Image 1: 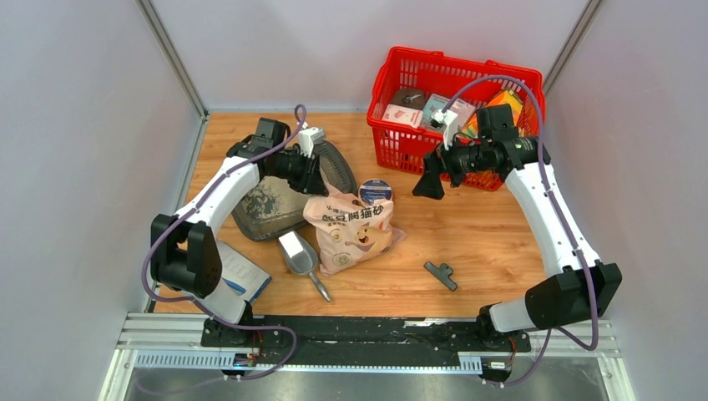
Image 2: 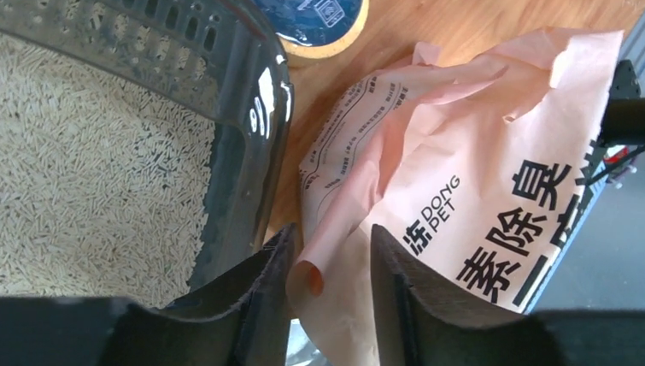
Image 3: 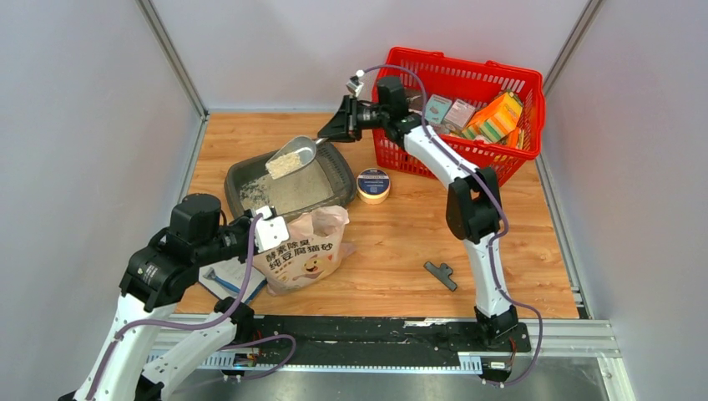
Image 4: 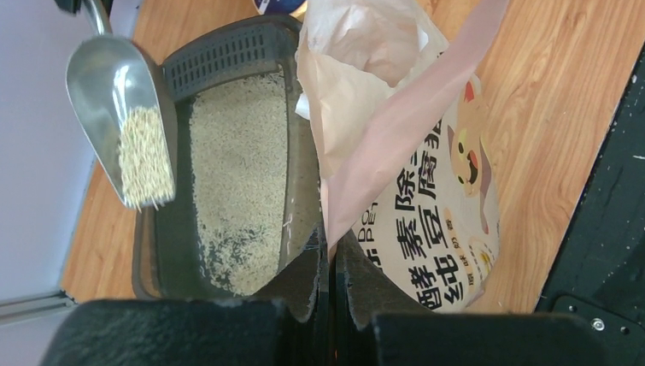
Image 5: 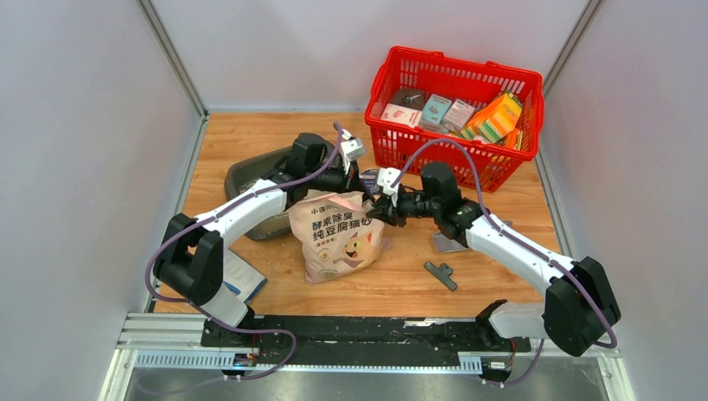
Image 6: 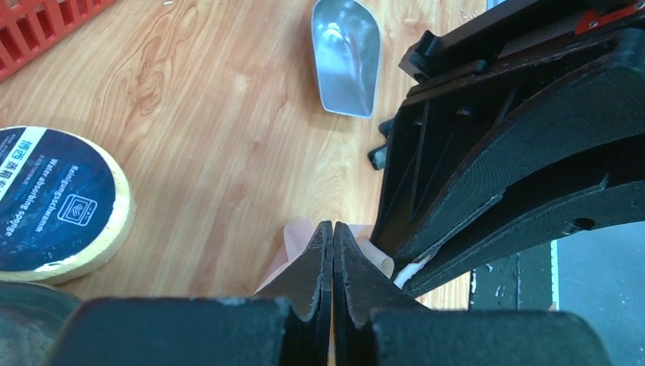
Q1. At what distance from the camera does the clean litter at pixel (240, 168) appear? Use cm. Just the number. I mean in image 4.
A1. 51.1

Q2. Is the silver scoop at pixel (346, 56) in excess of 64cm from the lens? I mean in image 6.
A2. No.

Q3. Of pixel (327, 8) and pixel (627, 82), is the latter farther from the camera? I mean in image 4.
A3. Yes.

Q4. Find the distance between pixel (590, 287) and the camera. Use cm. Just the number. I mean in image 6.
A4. 45.3

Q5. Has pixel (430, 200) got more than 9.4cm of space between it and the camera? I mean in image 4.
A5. Yes.

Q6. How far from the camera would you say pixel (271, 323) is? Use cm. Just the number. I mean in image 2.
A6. 8.9

